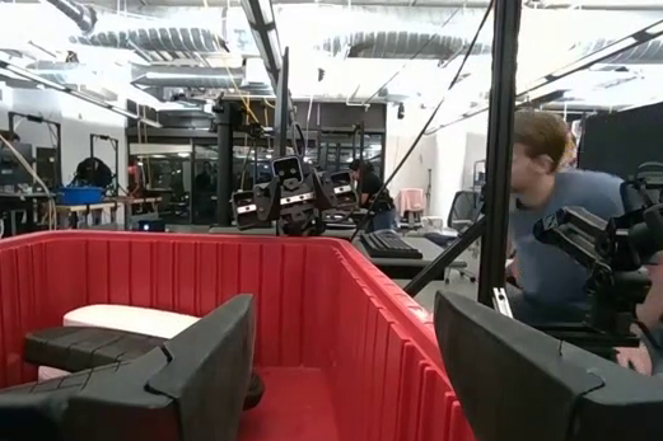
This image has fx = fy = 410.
How far forward is the black slide at (73, 350), measured from the fingertips along where the gripper points? Roughly is fine.
Approx. 0.27 m.

left/right + up/down from the gripper axis to the black slide at (73, 350)
Roughly is fine.
0.26 m to the left and 0.21 m down.

